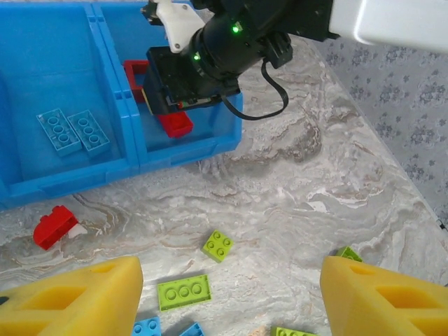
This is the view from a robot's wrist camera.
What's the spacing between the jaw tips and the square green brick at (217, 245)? 28.3 cm
